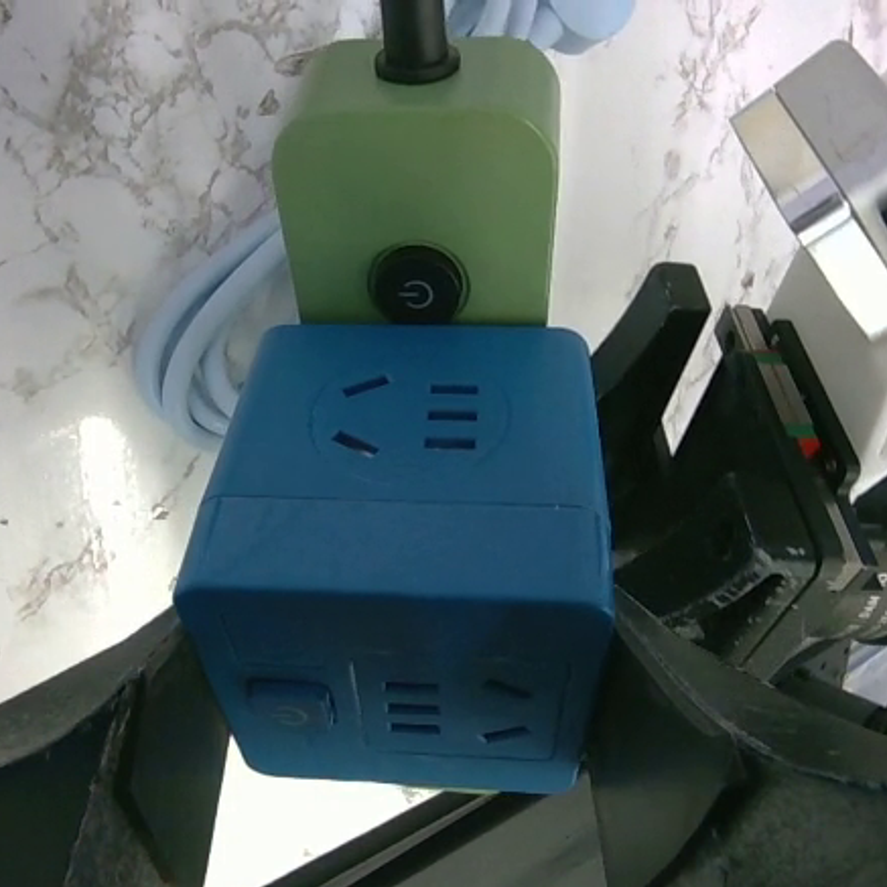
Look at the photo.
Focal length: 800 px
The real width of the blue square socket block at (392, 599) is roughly 5.6 cm.
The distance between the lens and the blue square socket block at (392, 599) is 10.2 cm.
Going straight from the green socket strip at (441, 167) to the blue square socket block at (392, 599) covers 6.5 cm.
